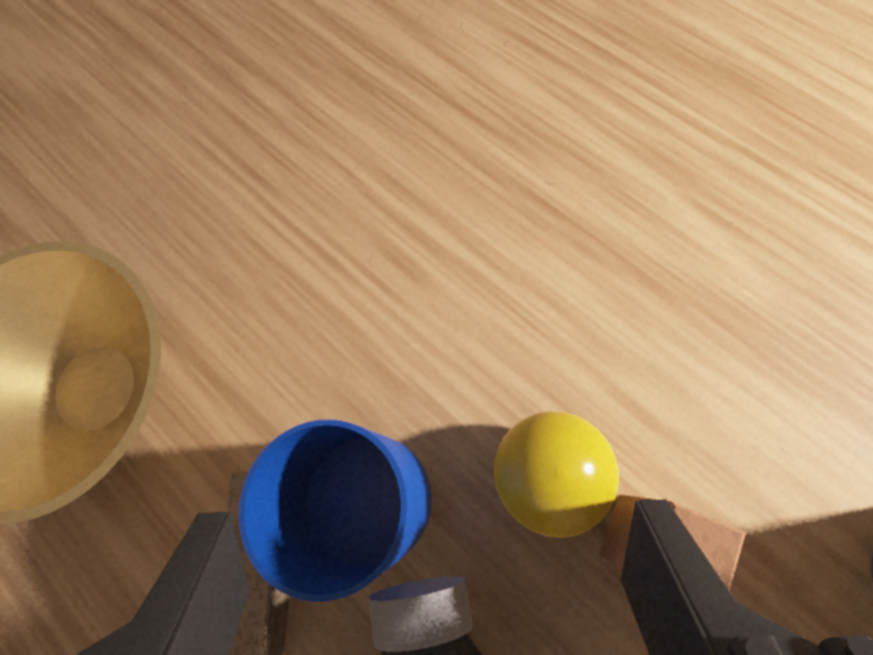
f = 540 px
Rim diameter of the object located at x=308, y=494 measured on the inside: 1.8 inches
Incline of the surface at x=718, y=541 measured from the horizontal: 0 deg
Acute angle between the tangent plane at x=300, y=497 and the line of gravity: 2 deg
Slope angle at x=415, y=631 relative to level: 2 deg
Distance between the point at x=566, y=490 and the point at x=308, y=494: 3.7 inches
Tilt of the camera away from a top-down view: 17 deg
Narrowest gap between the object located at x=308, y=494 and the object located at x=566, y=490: 0.9 inches
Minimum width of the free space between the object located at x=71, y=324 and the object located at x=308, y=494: 2.0 inches
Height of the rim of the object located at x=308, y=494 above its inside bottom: 1.9 inches
